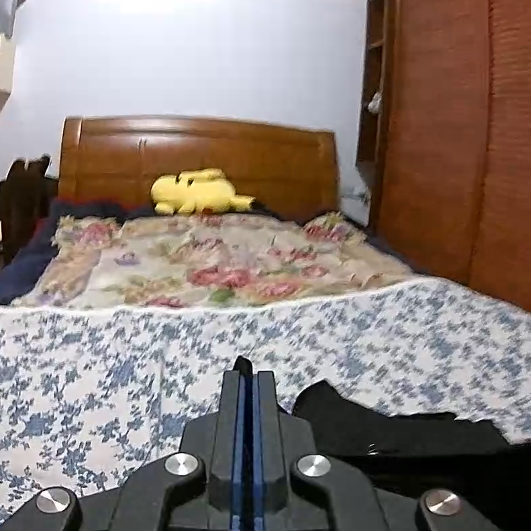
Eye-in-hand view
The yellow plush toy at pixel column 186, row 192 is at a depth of 185.9cm.
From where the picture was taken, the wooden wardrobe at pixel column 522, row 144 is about 104.4cm away.
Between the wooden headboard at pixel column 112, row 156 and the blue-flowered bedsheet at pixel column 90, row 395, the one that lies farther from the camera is the wooden headboard.
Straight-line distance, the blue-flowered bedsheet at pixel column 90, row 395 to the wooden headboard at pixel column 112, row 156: 160.4cm.
